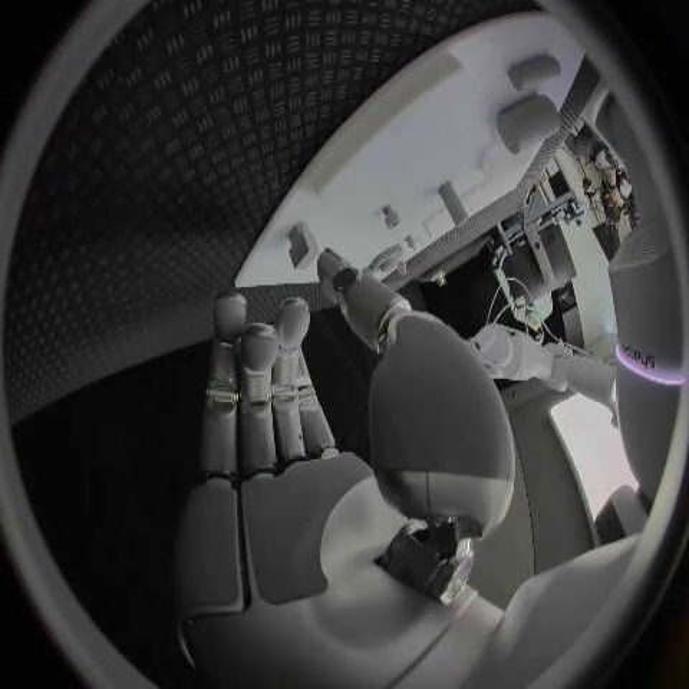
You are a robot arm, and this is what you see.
range to the spot at (260, 191) = 10.4 centimeters
camera range to the spot at (223, 277) = 15.5 centimeters
closest between the spot at (223, 260) and the spot at (368, 183) = The spot at (368, 183)
the spot at (276, 257) z distance from camera = 17.0 centimeters
farther-by the spot at (205, 316) vs the spot at (391, 164) = 8.5 centimeters
Distance (the spot at (391, 164), the spot at (223, 260)) = 14.0 centimeters
